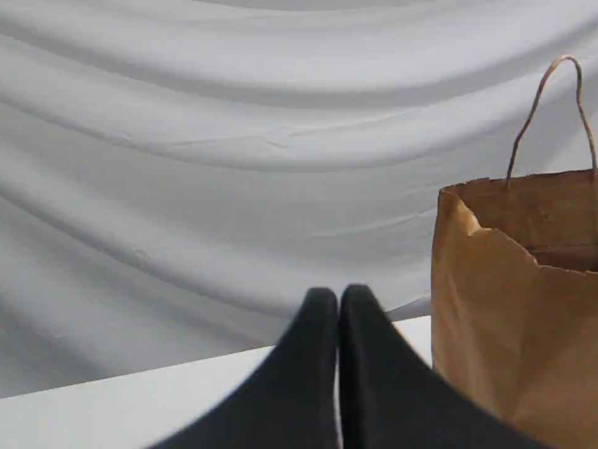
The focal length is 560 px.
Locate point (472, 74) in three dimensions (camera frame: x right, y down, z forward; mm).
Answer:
(369, -319, 1165)

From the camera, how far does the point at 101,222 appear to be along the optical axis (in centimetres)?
114.5

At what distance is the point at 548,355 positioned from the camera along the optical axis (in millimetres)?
284

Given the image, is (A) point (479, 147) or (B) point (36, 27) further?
(A) point (479, 147)

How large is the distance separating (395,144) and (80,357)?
2.668 feet

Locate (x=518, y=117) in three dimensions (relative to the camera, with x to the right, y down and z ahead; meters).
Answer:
(0.503, -0.244, 1.254)

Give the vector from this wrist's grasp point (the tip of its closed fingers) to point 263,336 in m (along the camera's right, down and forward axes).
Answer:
(-0.093, 0.243, 1.241)

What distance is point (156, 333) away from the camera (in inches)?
50.77

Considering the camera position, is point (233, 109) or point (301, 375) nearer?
point (301, 375)

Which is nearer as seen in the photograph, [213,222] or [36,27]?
[36,27]

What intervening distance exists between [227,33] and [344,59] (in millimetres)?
231

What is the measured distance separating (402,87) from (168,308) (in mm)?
696

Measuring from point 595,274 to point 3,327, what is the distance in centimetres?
118.7

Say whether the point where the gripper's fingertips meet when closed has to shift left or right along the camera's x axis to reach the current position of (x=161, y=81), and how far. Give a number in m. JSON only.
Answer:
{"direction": "left", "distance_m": 0.268}

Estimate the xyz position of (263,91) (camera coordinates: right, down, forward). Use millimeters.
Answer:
(-69, -262, 1095)

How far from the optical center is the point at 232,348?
1.36 m

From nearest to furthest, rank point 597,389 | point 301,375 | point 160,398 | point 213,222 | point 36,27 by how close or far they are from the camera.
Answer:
point 301,375 < point 597,389 < point 160,398 < point 36,27 < point 213,222

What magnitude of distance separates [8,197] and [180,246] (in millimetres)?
331

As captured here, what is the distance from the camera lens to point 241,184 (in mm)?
1158

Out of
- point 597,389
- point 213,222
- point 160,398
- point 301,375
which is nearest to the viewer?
point 301,375

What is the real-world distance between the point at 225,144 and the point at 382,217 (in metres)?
0.40

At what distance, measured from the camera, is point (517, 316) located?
29.2 cm

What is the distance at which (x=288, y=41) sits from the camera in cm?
107.8

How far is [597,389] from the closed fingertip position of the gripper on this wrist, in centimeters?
22.5

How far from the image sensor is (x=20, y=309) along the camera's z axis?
46.24 inches

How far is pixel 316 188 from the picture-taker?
119.8 centimetres

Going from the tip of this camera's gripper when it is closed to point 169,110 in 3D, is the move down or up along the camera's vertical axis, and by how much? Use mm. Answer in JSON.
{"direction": "up", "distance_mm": 241}
